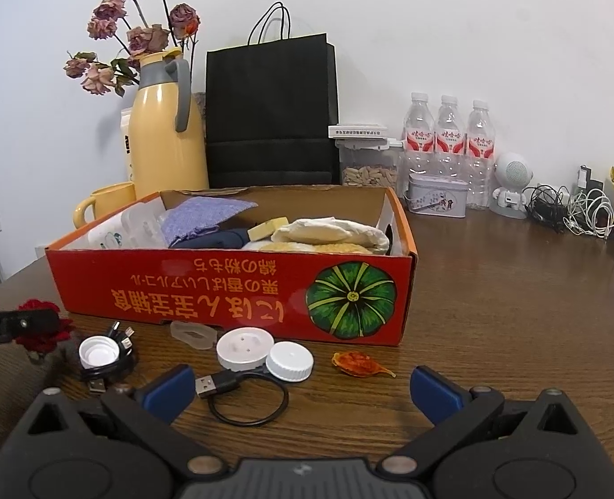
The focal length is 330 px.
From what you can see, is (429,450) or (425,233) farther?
(425,233)

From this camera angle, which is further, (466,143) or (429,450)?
(466,143)

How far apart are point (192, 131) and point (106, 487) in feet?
1.835

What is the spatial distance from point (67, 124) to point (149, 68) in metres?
0.605

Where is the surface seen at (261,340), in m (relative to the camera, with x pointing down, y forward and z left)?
(0.062, 0.219, 0.031)

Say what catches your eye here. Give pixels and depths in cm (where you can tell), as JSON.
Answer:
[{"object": "rose", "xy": [42, 344], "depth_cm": 17.8}, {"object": "USB cable", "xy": [226, 380]}, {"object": "orange wrapper", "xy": [359, 363], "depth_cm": 19.6}]

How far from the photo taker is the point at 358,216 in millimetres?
419

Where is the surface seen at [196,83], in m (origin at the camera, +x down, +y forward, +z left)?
(-0.402, 0.686, 0.257)

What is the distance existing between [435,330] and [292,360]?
120 millimetres

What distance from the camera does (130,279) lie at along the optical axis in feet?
0.773

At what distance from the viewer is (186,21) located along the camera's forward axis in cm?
46.9

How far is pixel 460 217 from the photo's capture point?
1.783ft

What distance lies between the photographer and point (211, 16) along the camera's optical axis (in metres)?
0.617

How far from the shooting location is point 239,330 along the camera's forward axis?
9.01 inches

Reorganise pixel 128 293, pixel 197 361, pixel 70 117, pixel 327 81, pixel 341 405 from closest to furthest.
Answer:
pixel 341 405, pixel 197 361, pixel 128 293, pixel 327 81, pixel 70 117

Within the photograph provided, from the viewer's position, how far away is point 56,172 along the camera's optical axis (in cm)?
87.9

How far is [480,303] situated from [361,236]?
0.133m

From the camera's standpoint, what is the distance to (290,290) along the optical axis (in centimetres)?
21.6
